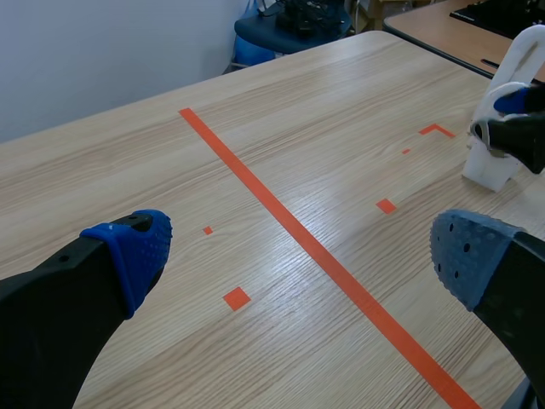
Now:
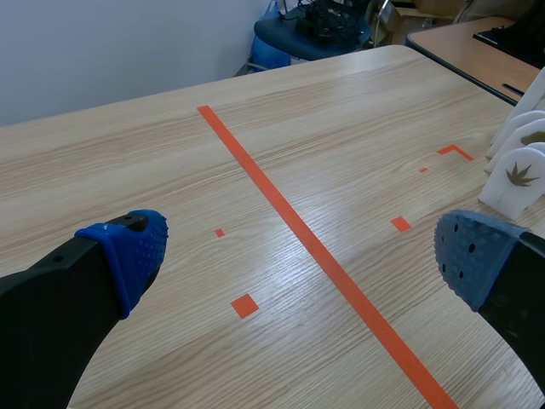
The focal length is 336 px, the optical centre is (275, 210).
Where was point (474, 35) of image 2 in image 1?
[451, 13]
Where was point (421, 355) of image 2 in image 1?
[412, 331]
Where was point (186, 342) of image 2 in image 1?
[182, 338]
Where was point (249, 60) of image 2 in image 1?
[233, 60]
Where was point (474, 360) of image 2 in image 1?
[465, 330]
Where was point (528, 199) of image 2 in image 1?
[510, 170]
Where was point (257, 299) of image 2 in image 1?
[249, 291]
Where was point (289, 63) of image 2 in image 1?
[272, 59]
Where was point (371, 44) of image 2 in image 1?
[353, 33]
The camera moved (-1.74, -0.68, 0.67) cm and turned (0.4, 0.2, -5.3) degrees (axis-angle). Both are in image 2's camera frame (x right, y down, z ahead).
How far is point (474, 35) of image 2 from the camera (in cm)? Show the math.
In image 1: (451, 13)
Lens distortion: small
With the camera's turn undone = (451, 13) rotated by (-0.4, -0.2, 5.3) degrees = (466, 33)
Shift in x = 466 - 474 = -8 px, too small to triangulate
Estimated depth ~ 81.0 cm
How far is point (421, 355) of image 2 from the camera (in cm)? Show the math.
In image 1: (412, 331)
Lens distortion: small
With the camera's turn undone = (412, 331) rotated by (-0.4, -0.2, 5.3) degrees = (399, 346)
Shift in x = 399 - 421 = -22 px
Pixels from centre = 399 - 275 = 124 px
Depth = (focal length * move right - pixels from centre * move ahead) / shift = (336 * (-1.74) - 124 * 0.67) / (-22) = (-584.64 - 83.08) / (-22) = -667.72 / (-22) = 30.4 cm
